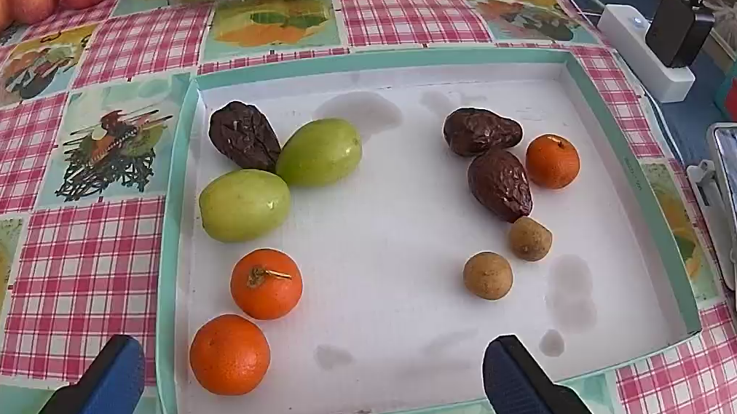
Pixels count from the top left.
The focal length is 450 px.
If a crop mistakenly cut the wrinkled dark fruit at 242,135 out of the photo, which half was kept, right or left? right
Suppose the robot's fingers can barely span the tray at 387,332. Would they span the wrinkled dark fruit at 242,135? yes
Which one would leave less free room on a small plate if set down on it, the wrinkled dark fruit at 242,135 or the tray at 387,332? the tray
